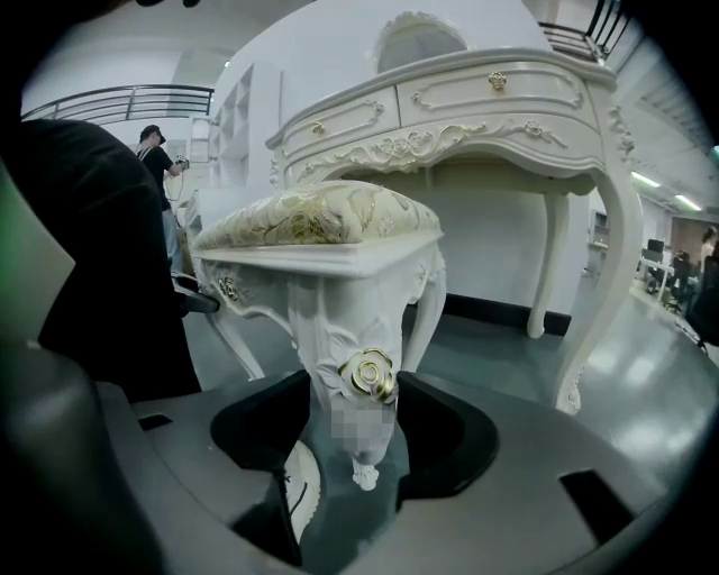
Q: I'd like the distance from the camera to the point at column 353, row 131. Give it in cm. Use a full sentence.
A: The estimated depth of the point at column 353, row 131 from the camera is 31.2 cm.
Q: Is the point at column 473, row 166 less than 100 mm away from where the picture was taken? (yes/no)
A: no
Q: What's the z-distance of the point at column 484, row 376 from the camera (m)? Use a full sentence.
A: The depth of the point at column 484, row 376 is 0.379 m.
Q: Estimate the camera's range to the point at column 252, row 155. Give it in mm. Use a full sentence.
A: Along the camera's viewing axis, the point at column 252, row 155 is 805 mm out.
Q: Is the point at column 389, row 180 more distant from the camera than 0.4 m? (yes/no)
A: yes
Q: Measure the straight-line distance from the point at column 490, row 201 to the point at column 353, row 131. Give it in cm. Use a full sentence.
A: From the point at column 490, row 201 to the point at column 353, row 131 it is 40.6 cm.
